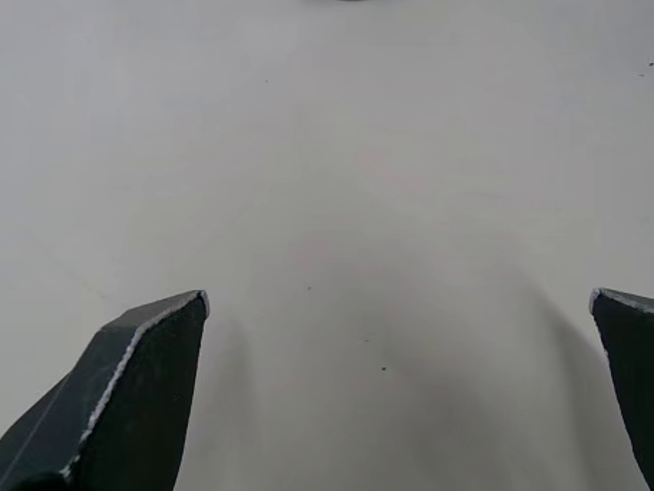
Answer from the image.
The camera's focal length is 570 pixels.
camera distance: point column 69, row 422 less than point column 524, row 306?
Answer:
Yes
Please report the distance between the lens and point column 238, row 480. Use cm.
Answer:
The depth of point column 238, row 480 is 11.5 cm.
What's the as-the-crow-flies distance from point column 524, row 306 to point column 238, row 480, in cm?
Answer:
The real-world distance between point column 524, row 306 and point column 238, row 480 is approximately 7.2 cm.
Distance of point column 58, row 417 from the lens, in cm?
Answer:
Relative to the camera, point column 58, row 417 sits at a depth of 6.3 cm.
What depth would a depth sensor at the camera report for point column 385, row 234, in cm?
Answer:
The distance between the lens and point column 385, row 234 is 14.5 cm.
